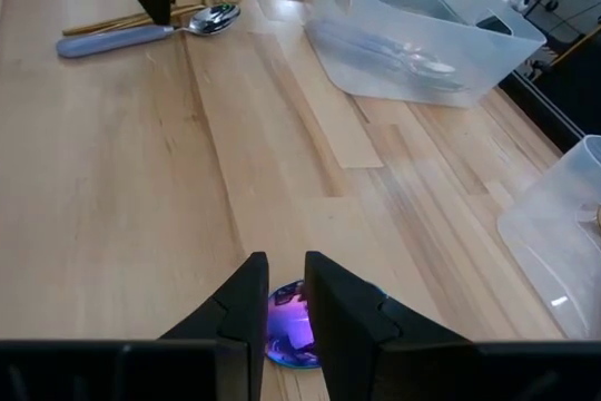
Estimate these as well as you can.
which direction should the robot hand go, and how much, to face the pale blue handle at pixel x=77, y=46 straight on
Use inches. 5.5 in to the left, then 2.7 in up
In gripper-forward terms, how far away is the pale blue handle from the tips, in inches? 7.3 in
